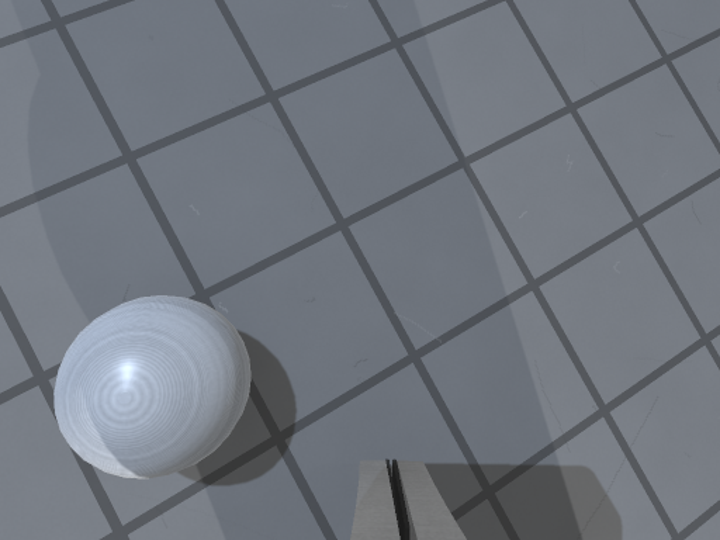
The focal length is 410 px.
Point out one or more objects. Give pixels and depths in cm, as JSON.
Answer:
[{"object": "ball", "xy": [152, 387], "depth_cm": 7.6}]

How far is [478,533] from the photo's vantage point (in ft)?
0.392

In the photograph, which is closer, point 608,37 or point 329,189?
point 329,189

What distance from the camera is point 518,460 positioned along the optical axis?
124 millimetres

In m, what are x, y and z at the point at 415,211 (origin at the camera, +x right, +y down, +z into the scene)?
(0.018, -0.019, 0.129)

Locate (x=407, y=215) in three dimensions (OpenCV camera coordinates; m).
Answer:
(0.015, -0.017, 0.128)

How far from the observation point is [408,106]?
0.436 feet

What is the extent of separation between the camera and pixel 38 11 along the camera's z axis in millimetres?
119

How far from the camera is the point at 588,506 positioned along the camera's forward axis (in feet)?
0.411

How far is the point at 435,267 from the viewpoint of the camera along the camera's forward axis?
12.8 cm

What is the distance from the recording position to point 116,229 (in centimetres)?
11.5

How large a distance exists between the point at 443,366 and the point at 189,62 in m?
0.121

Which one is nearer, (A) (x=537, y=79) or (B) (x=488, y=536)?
(B) (x=488, y=536)

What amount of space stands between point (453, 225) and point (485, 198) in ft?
0.048

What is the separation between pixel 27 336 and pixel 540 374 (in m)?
0.148

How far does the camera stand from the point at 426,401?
12.2 cm

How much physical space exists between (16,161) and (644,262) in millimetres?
197
